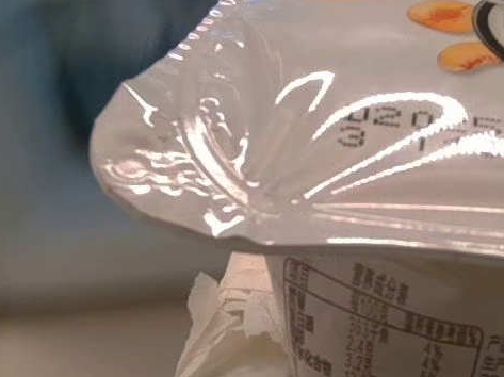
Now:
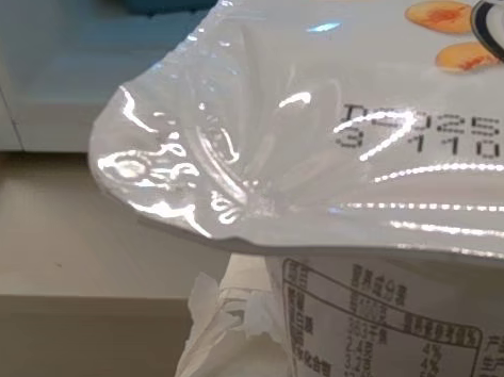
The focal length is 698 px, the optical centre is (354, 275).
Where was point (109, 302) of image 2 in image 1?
out of view
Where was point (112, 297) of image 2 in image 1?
out of view
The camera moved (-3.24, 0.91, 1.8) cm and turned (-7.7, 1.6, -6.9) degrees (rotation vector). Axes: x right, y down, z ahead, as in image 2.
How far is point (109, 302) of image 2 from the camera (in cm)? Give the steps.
Same point in image 1: out of view, so can't triangulate
Depth: about 38.7 cm
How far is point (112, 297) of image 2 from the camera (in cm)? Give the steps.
Same point in image 1: out of view, so can't triangulate
Depth: about 38.5 cm
